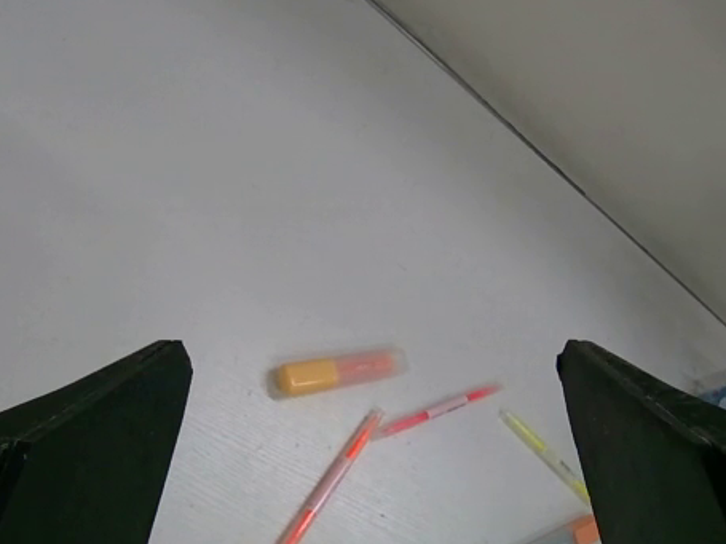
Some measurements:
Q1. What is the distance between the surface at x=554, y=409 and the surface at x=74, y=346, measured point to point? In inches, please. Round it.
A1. roughly 17 inches

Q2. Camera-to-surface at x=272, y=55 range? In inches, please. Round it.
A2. roughly 23 inches

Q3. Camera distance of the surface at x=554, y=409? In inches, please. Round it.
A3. roughly 24 inches

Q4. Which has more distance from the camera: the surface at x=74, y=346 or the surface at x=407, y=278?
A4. the surface at x=407, y=278

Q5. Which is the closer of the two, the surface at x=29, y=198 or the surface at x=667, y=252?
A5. the surface at x=29, y=198

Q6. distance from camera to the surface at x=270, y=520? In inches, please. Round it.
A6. roughly 17 inches

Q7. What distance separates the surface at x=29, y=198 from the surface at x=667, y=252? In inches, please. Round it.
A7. roughly 30 inches

